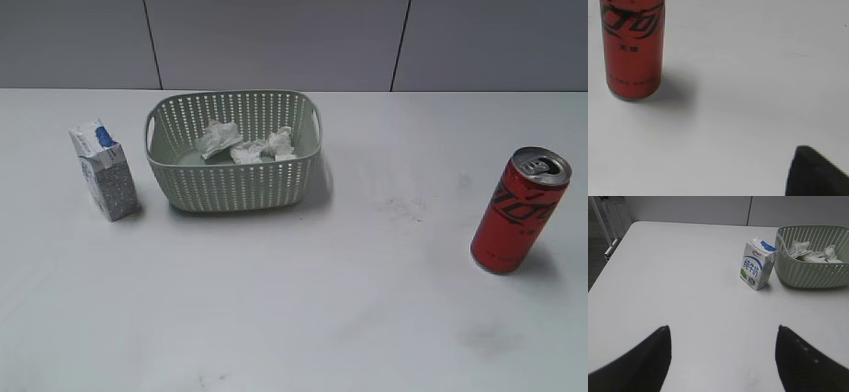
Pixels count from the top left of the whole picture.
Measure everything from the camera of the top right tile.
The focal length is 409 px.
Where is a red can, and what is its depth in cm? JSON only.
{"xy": [632, 19], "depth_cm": 31.5}
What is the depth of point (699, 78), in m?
0.423
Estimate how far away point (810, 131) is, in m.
0.393
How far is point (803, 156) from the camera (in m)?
0.111
